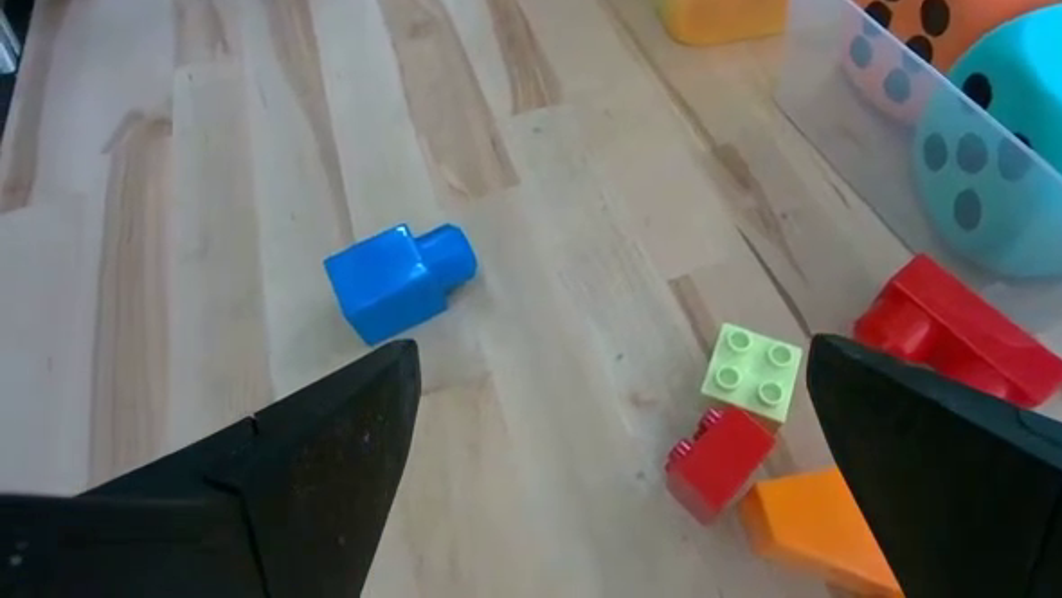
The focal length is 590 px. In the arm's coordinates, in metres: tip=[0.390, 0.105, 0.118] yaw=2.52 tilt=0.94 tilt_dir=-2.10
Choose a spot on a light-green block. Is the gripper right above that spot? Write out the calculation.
Light-green block: at (756, 368)
Spot straight below the gripper: (646, 507)
Error right in the image ≈ 0.044 m
Error up in the image ≈ 0.045 m
Image right, in the arm's axes = (cos(yaw), sin(yaw)) = (cos(2.52), sin(2.52)) = (-0.813, 0.582)
Image up, in the arm's axes = (-sin(yaw), cos(yaw)) = (-0.582, -0.813)
Move = error right × image right + error up × image up = 0.044 × (-0.813, 0.582) + 0.045 × (-0.582, -0.813) = (-0.062, -0.011) m
Target = tip + move = (0.390, 0.105) + (-0.062, -0.011) = (0.328, 0.094) m
Distance to move = √((-0.062)² + (-0.011)²) = 0.063 m
Lined up (within 0.02 m)? 0.063 ≥ 0.02, so no
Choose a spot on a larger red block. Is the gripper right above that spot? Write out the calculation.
Larger red block: at (954, 335)
Spot straight below the gripper: (646, 507)
Error right in the image ≈ 0.116 m
Error up in the image ≈ 0.052 m
Image right, in the arm's axes = (cos(yaw), sin(yaw)) = (cos(2.52), sin(2.52)) = (-0.813, 0.582)
Image up, in the arm's axes = (-sin(yaw), cos(yaw)) = (-0.582, -0.813)
Move = error right × image right + error up × image up = 0.116 × (-0.813, 0.582) + 0.052 × (-0.582, -0.813) = (-0.125, 0.025) m
Target = tip + move = (0.390, 0.105) + (-0.125, 0.025) = (0.265, 0.130) m
Distance to move = √((-0.125)² + 0.025²) = 0.127 m
Lined up (within 0.02 m)? 0.127 ≥ 0.02, so no
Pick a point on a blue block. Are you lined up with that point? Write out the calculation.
Blue block: at (398, 278)
Spot straight below the gripper: (646, 507)
Error right in the image ≈ -0.095 m
Error up in the image ≈ 0.082 m
Image right, in the arm's axes = (cos(yaw), sin(yaw)) = (cos(2.52), sin(2.52)) = (-0.813, 0.582)
Image up, in the arm's axes = (-sin(yaw), cos(yaw)) = (-0.582, -0.813)
Move = error right × image right + error up × image up = -0.095 × (-0.813, 0.582) + 0.082 × (-0.582, -0.813) = (0.030, -0.122) m
Target = tip + move = (0.390, 0.105) + (0.030, -0.122) = (0.420, -0.017) m
Distance to move = √(0.030² + (-0.122)²) = 0.126 m
Lined up (within 0.02 m)? 0.126 ≥ 0.02, so no
